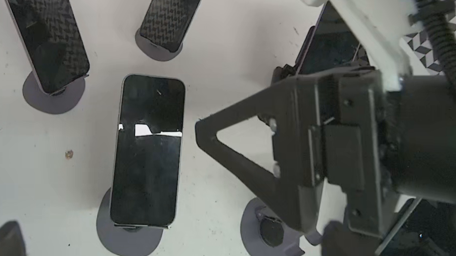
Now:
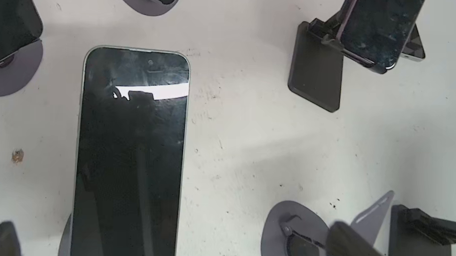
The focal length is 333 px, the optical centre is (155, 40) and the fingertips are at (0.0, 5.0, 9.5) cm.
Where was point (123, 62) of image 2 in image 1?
[144, 88]
